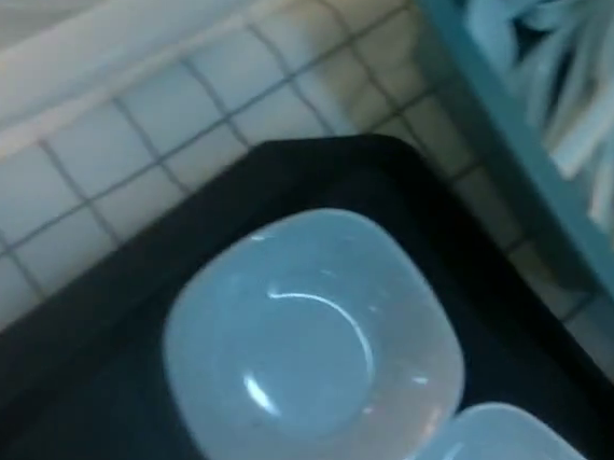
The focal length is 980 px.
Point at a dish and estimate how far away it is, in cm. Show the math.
Location: (315, 368)
Opposite edges: (201, 449), (420, 273)
Apparent size = √((420 - 201)² + (449 - 273)²) = 281 px
Real size ≈ 12.7 cm
Depth = focal length · real size / apparent size = 980 · 12.7 / 281 = 44.3 cm
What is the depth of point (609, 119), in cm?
48.8
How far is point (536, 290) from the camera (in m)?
0.506
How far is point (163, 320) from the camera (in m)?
0.434
